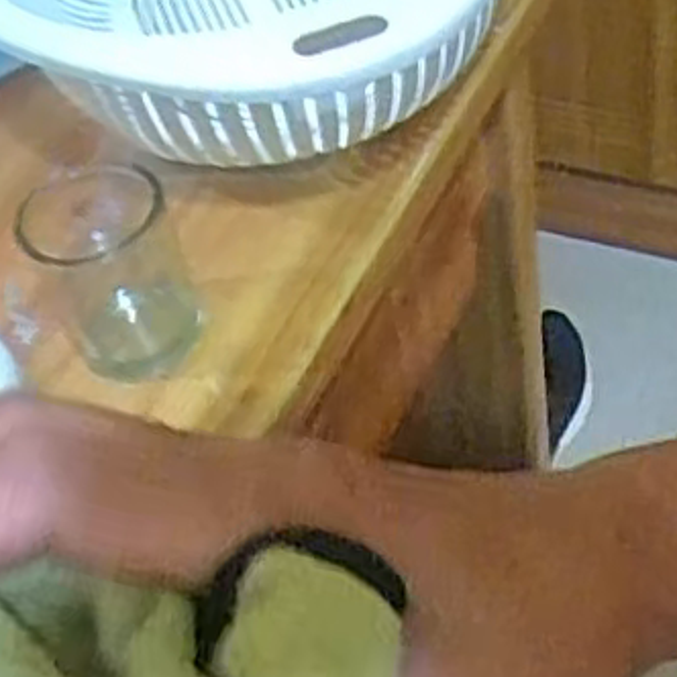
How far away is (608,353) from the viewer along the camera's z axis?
1.306 metres

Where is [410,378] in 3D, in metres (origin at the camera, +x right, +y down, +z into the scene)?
(0.038, 0.021, 0.641)

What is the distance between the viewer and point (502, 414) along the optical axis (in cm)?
102.5

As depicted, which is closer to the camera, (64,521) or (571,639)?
(64,521)

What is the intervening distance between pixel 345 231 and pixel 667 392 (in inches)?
34.92

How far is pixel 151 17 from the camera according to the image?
0.606 meters

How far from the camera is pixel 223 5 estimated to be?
0.606 metres

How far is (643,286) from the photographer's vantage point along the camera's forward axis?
136.5 cm

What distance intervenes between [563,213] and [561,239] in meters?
0.044

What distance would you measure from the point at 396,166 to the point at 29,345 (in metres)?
0.166

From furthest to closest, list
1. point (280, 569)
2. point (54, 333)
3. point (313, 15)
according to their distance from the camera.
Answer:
point (313, 15) > point (54, 333) > point (280, 569)

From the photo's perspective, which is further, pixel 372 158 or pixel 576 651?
pixel 372 158

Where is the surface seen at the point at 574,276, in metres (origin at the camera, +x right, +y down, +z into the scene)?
(0.263, -0.069, 1.344)

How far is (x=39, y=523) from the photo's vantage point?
0.196 m

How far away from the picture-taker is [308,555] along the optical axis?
19.2 centimetres

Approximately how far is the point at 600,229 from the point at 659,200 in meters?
0.078

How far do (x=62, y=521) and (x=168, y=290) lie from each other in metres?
0.292

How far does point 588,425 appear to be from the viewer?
4.127 ft

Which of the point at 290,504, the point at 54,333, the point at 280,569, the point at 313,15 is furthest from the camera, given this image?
the point at 313,15

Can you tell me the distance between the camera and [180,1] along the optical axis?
609 mm

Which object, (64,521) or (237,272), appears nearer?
(64,521)

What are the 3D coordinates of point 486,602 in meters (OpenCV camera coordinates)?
(0.026, 0.046, 0.215)

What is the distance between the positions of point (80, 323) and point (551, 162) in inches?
35.19
